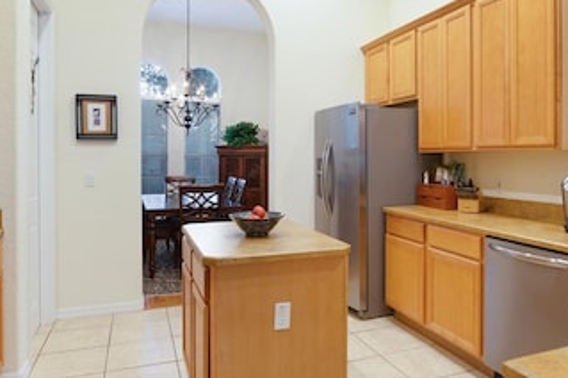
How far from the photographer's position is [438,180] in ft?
12.0

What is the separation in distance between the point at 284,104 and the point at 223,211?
158 centimetres

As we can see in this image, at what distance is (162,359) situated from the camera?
10.2ft

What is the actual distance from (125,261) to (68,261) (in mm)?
403

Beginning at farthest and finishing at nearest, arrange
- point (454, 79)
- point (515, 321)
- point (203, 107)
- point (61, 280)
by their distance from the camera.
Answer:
point (203, 107) > point (61, 280) > point (454, 79) > point (515, 321)

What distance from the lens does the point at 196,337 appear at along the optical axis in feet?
7.55

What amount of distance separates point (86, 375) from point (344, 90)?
10.2 ft

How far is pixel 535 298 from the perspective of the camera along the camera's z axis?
7.42 ft

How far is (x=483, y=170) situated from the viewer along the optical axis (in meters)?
3.51

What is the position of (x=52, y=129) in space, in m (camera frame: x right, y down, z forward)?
(-1.71, -0.46, 3.75)

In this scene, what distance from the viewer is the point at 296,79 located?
4.33 m

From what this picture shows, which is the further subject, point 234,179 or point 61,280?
point 234,179

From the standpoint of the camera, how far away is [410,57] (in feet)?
12.3

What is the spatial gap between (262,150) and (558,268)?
16.0ft

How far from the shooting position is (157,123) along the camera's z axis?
766cm

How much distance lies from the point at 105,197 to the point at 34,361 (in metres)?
1.29

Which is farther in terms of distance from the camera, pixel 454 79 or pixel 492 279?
pixel 454 79

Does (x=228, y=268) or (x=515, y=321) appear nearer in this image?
(x=228, y=268)

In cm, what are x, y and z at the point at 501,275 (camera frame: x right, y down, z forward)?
(120, 47, 248)

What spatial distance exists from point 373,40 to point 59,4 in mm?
2653

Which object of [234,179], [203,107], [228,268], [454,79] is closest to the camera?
[228,268]

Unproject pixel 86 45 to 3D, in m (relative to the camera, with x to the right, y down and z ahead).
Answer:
(-1.52, -1.13, 3.86)

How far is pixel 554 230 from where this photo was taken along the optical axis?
2.50m
